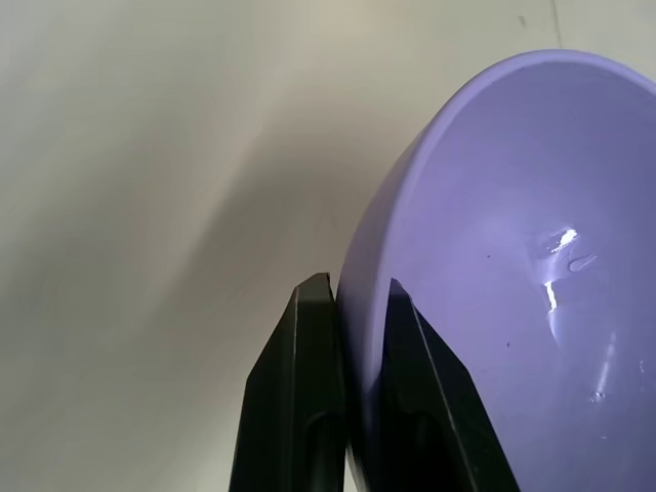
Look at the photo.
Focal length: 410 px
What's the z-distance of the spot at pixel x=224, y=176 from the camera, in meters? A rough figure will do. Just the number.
0.16

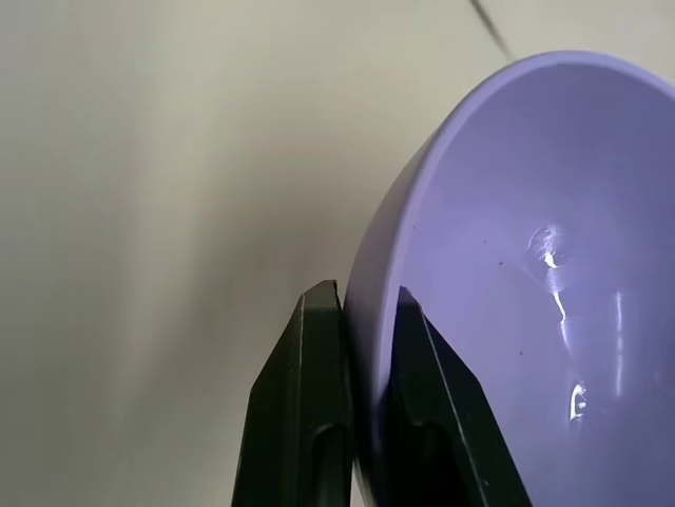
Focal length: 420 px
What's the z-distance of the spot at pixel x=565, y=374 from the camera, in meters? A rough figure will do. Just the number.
0.15

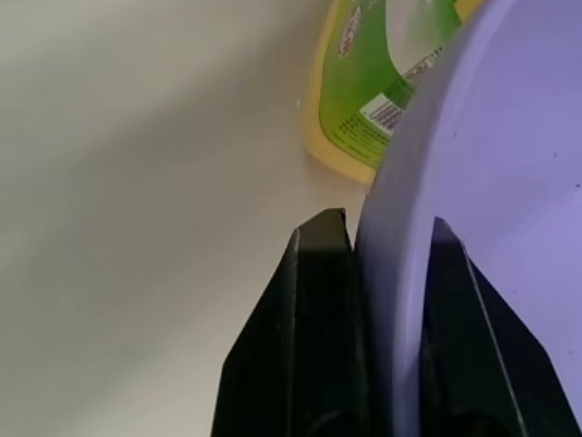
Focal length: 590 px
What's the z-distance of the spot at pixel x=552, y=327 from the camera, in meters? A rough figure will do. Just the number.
0.13

